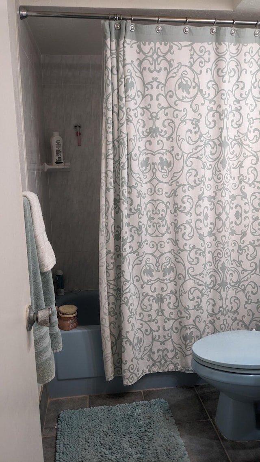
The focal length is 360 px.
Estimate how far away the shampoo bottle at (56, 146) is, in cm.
260.9
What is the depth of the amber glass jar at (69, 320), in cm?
215.8
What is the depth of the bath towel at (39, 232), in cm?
151.5
